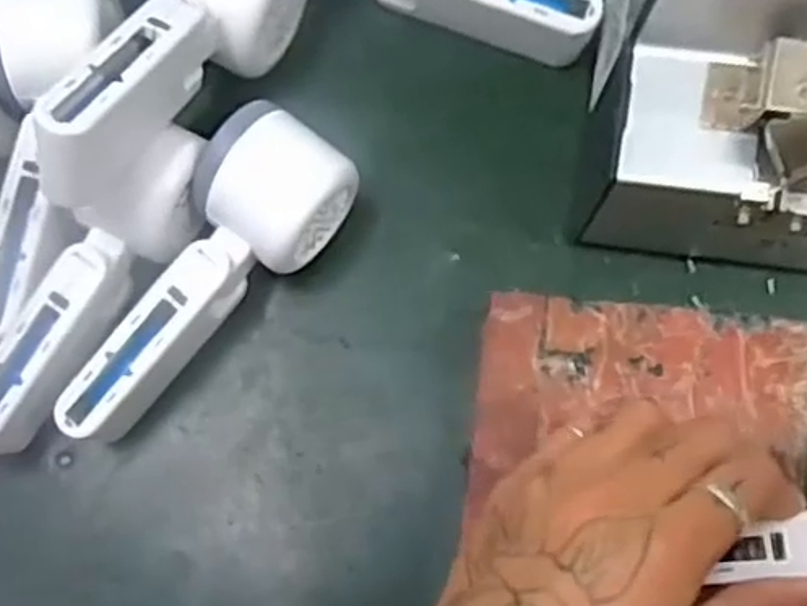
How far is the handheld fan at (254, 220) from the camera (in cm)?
40.2
